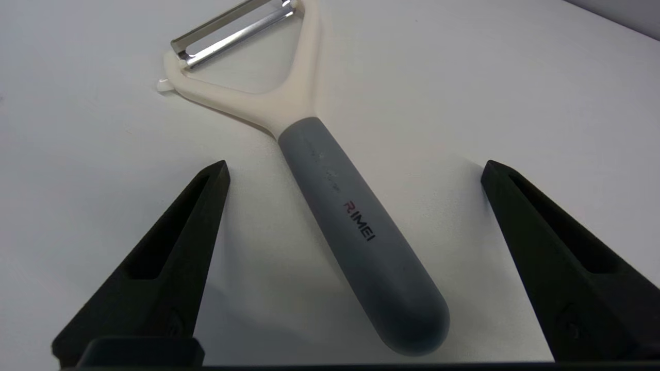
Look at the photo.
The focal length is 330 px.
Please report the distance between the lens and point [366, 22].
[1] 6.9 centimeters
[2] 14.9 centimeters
2
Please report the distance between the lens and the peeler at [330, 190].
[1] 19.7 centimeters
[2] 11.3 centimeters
2
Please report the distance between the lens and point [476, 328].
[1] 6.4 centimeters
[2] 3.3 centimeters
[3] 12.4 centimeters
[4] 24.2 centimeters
3
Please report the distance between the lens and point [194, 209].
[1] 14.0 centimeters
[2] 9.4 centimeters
2
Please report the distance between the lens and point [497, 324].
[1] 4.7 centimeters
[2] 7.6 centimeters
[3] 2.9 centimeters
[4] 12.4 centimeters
4
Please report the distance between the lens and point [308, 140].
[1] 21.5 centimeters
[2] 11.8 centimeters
2
